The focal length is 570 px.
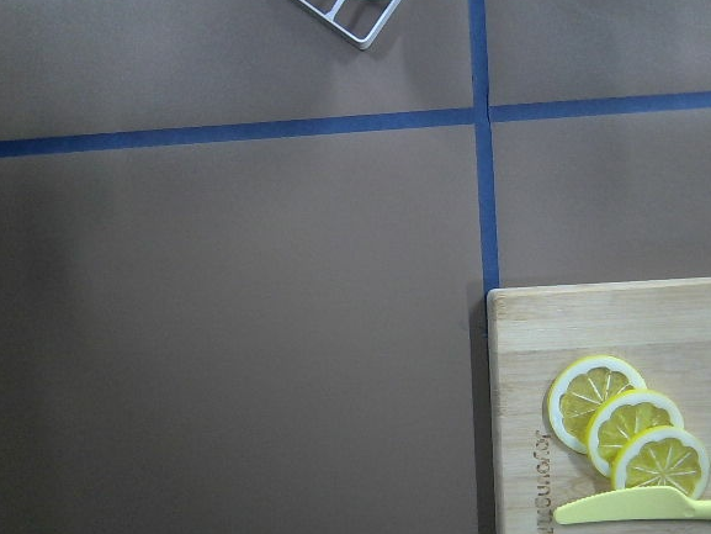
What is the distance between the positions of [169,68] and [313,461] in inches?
10.01

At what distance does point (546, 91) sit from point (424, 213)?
0.10 m

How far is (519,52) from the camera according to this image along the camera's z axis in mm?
338

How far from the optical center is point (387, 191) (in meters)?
0.34

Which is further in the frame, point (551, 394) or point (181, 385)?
point (181, 385)

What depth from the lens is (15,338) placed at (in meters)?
0.36

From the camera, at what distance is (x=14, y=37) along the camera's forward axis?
13.72 inches

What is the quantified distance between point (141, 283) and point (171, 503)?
0.14 meters

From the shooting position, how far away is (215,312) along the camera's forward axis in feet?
1.16

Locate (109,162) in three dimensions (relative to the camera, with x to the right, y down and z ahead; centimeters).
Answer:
(-14.9, -6.3, 35.0)

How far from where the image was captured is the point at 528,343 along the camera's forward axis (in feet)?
1.09

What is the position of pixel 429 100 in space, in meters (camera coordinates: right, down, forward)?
(0.044, -0.100, 0.341)

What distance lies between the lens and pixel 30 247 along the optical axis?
0.35 m

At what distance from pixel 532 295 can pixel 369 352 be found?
103 millimetres

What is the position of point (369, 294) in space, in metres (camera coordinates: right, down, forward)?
(0.008, 0.017, 0.349)

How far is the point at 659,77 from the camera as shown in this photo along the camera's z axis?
33.6cm

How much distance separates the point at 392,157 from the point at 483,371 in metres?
0.14

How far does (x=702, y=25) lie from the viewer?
333 mm

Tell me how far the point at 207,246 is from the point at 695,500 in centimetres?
32.5
